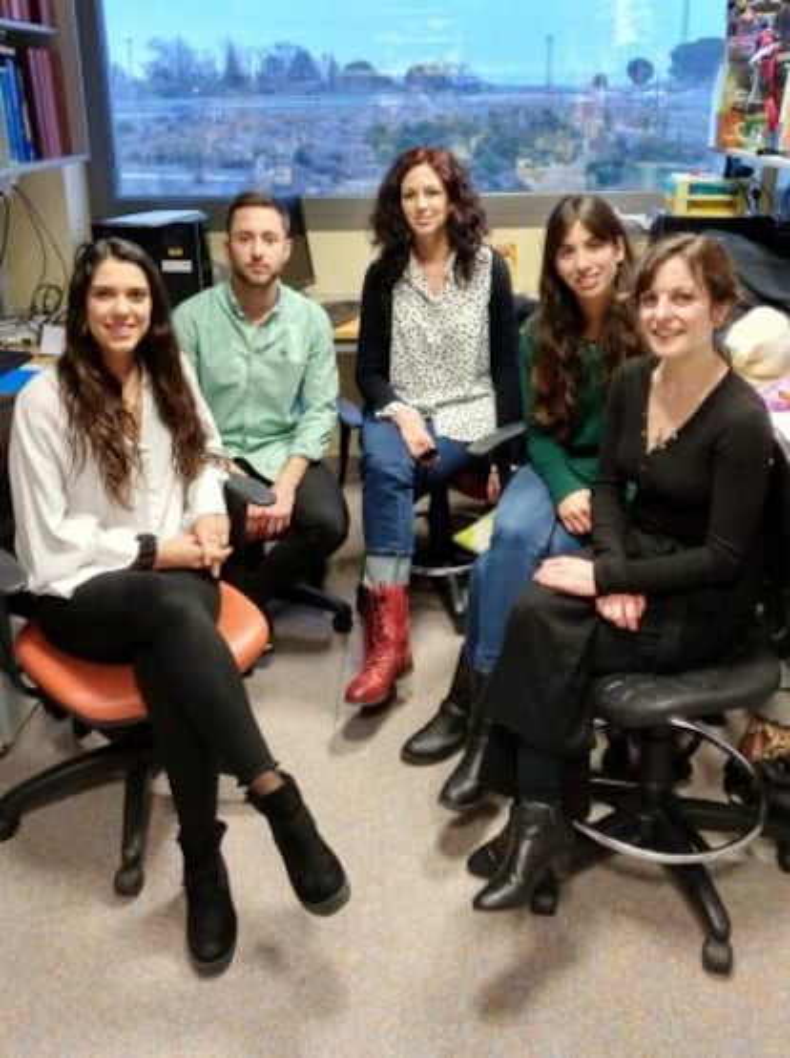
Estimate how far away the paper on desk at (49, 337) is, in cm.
286.3
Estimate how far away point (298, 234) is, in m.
3.58
